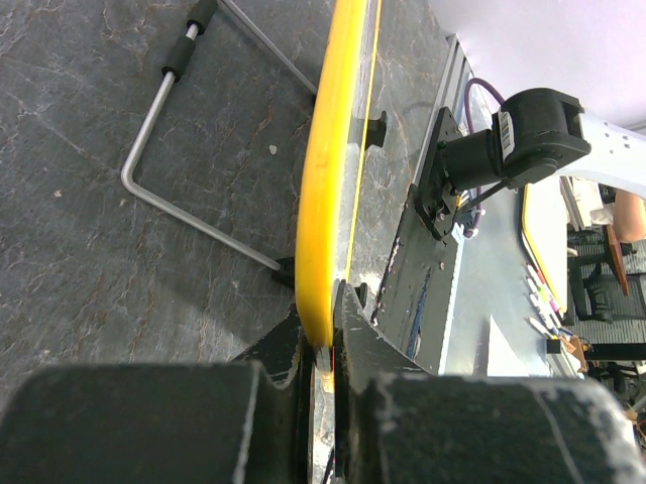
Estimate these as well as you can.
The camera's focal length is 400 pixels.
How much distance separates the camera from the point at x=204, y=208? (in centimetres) 21.8 centimetres.
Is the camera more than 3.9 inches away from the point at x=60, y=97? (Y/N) Y.
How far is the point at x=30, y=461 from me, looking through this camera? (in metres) 0.030 metres.
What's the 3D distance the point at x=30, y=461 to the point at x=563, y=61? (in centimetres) 82.6 centimetres.
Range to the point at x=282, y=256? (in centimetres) 25.8 centimetres.
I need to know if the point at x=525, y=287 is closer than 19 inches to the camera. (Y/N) N.
